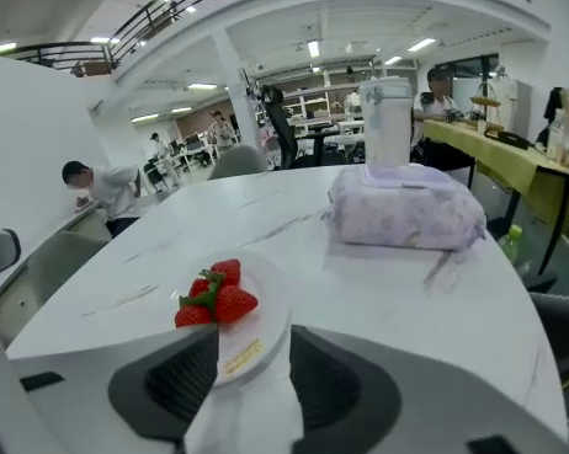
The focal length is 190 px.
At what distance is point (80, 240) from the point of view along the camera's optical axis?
496mm

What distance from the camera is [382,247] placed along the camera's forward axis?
0.686 ft

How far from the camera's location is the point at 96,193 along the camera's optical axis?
101.3 cm

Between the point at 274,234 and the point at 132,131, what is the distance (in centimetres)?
569.7

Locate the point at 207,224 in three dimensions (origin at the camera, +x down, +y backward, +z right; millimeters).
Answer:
(-5, -325, -142)

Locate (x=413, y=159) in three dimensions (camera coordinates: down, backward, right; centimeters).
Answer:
(-78.0, -196.0, 150.6)

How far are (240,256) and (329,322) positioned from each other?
5.04 inches

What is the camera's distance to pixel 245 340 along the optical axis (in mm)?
138

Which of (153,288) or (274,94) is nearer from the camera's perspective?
(153,288)

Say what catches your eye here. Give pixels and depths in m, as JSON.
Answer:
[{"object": "strawberries", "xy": [214, 295], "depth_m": 0.143}]

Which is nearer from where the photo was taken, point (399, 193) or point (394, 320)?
point (394, 320)

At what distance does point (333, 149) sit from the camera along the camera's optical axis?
2.689 metres

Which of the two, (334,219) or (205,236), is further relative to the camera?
(205,236)

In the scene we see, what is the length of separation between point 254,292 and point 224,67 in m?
3.246

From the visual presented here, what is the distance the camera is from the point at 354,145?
269.5cm

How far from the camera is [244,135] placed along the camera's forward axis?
2.733 m

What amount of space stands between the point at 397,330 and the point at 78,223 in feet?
5.382

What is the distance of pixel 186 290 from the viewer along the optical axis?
0.191 meters
